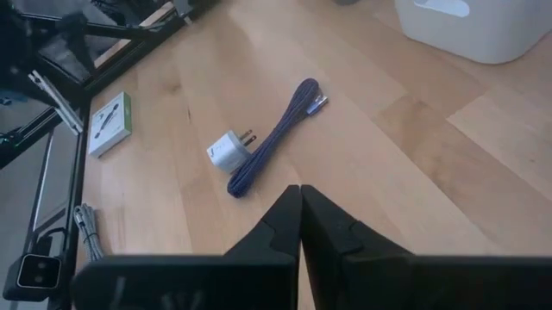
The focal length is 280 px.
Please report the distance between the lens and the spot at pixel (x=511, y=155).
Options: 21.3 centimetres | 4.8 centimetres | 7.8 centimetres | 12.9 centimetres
21.3 centimetres
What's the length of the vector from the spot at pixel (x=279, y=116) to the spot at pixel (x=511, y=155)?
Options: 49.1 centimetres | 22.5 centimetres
22.5 centimetres
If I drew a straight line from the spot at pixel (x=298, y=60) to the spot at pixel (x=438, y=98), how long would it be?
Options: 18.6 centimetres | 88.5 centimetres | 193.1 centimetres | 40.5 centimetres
18.6 centimetres
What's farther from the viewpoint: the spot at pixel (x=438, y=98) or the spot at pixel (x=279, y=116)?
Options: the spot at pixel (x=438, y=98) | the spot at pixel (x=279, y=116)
the spot at pixel (x=279, y=116)
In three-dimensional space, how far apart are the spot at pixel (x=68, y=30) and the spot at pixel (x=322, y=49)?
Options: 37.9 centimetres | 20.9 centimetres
37.9 centimetres
